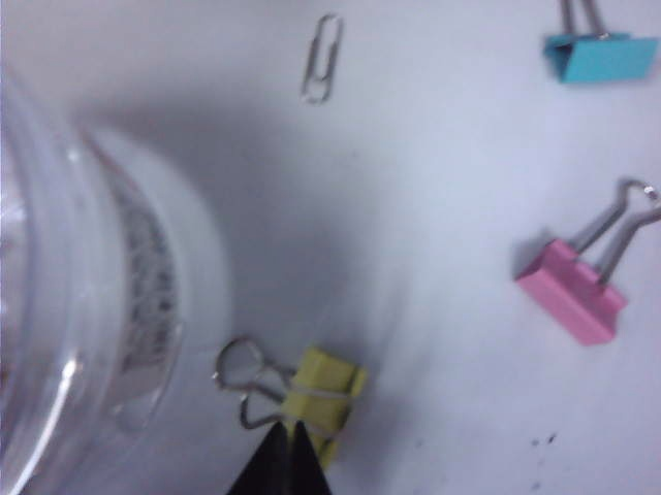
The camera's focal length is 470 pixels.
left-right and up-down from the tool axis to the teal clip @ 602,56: right: 0.08 m, up: 0.06 m
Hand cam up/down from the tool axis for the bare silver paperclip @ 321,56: up
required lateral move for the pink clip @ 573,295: right
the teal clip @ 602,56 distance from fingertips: 0.13 m
